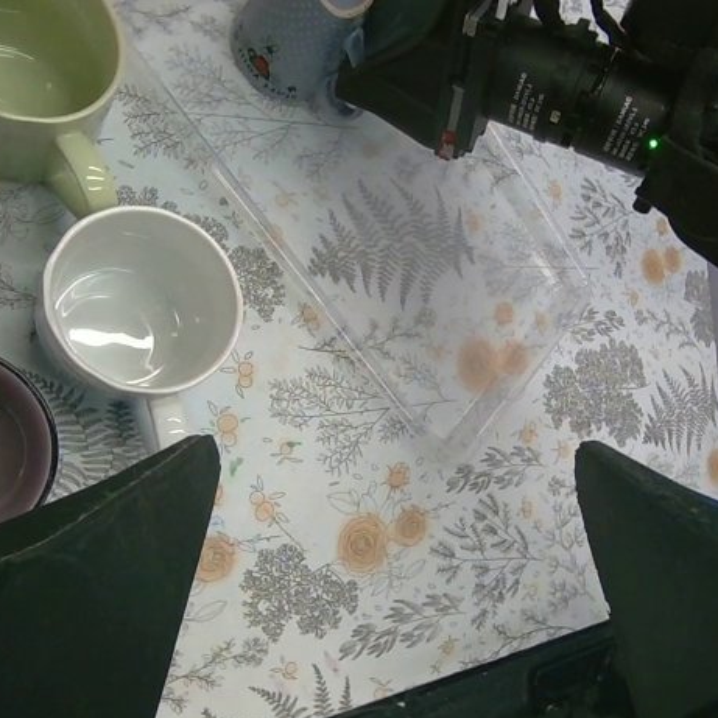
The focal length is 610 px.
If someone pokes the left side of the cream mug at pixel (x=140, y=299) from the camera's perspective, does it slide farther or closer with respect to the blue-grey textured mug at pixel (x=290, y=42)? closer
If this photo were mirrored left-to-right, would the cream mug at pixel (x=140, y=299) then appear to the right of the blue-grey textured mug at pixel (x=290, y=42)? yes
